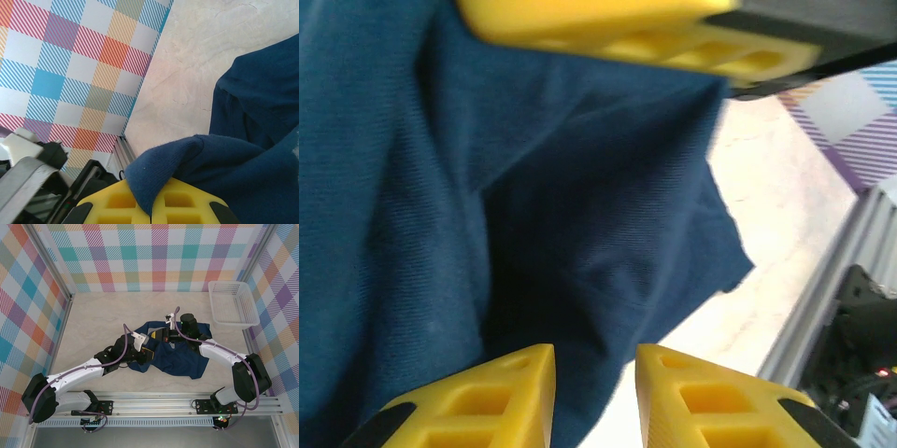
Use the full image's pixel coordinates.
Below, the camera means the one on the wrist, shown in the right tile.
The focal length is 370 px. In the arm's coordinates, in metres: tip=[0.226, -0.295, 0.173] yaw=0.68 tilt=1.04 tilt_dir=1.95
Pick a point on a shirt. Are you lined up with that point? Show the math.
Shirt: at (579, 215)
Going straight down, the gripper lands at: (570, 372)
Gap right in the picture ≈ -0.009 m, ignoring height (the point only appears right of the landing spot because of the viewpoint)
Gap up in the picture ≈ 0.037 m
Picture right, in the arm's axes = (cos(yaw), sin(yaw)) = (cos(0.68), sin(0.68)) = (0.778, 0.629)
Picture up, in the arm's axes = (-sin(yaw), cos(yaw)) = (-0.629, 0.778)
Move = gap right · picture right + gap up · picture up = -0.009 · (0.778, 0.629) + 0.037 · (-0.629, 0.778) = (-0.030, 0.023) m
New position = tip + move = (0.226, -0.295) + (-0.030, 0.023) = (0.196, -0.272) m
Length of the move = √((-0.030)² + 0.023²) = 0.038 m
Lined up (within 0.02 m)? 0.038 ≥ 0.02, so no
